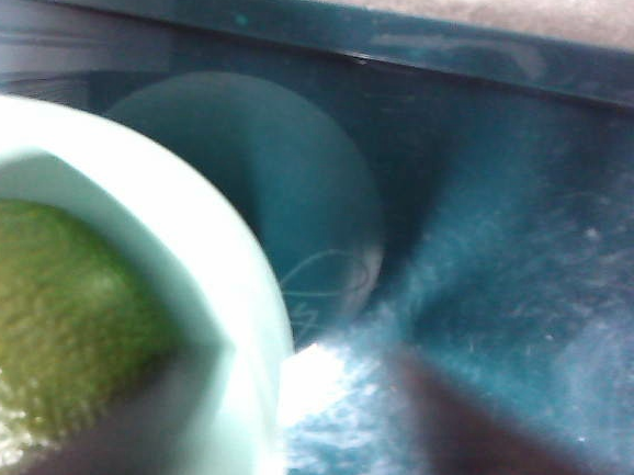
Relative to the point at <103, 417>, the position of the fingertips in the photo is higher.
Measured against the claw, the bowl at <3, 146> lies left.
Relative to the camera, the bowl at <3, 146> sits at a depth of 11.0 cm.
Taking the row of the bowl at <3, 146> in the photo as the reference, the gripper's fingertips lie below it.
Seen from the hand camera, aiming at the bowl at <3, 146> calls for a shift up.
